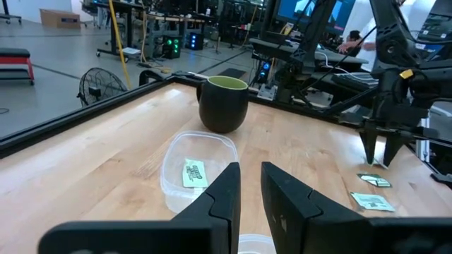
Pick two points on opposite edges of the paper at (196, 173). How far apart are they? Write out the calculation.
True size: about 3.3 cm
Endpoints: (183, 173), (205, 173)
Apparent size = 205 - 183 = 22 px
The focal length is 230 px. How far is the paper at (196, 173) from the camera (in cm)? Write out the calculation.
Distance from the camera = focal length * true size / apparent size = 230 * 3.3 / 22 = 34.5 cm
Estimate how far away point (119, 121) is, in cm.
46.1
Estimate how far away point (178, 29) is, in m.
4.44
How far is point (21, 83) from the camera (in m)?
2.36
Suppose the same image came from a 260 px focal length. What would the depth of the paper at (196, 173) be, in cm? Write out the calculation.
Distance from the camera = focal length * true size / apparent size = 260 * 3.3 / 22 = 39.0 cm
